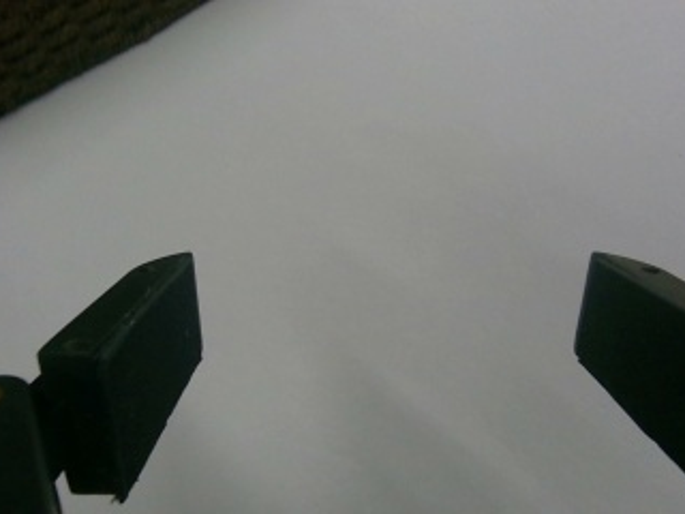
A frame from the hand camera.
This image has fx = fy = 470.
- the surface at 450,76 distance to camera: 27.5 centimeters
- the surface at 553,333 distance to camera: 18.9 centimeters
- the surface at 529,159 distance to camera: 23.7 centimeters
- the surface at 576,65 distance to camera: 26.9 centimeters
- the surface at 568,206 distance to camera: 22.0 centimeters
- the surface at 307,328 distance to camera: 20.3 centimeters
